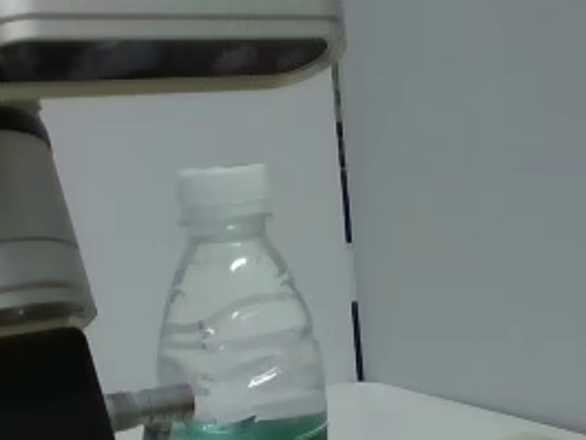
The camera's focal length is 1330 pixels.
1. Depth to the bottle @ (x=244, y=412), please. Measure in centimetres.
46.0cm
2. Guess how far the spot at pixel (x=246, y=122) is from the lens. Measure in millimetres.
906mm
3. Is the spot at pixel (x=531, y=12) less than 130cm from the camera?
Yes
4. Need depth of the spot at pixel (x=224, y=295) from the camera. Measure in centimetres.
46.5cm
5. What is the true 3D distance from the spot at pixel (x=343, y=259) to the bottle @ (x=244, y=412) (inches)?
19.3in
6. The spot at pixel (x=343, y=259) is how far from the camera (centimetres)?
94.5cm
